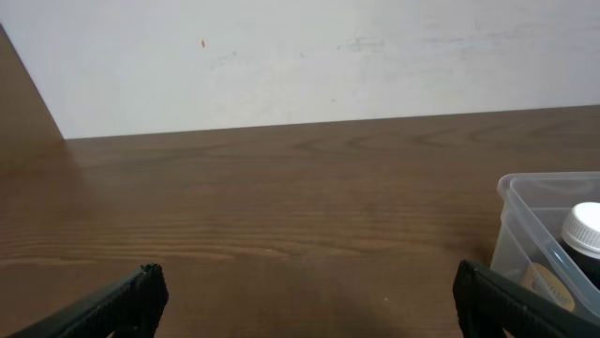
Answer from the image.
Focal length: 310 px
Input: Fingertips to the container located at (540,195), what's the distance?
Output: approx. 25.3 centimeters
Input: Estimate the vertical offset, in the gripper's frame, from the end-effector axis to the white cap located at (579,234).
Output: down by 4.1 centimeters
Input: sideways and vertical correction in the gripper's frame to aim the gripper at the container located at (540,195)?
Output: right by 19.8 centimeters, down by 5.8 centimeters
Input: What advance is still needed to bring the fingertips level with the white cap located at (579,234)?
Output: approx. 7.4 centimeters
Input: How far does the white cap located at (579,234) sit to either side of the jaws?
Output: right by 16.5 centimeters
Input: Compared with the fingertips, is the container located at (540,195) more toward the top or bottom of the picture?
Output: top
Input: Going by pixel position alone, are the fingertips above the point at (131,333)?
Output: yes
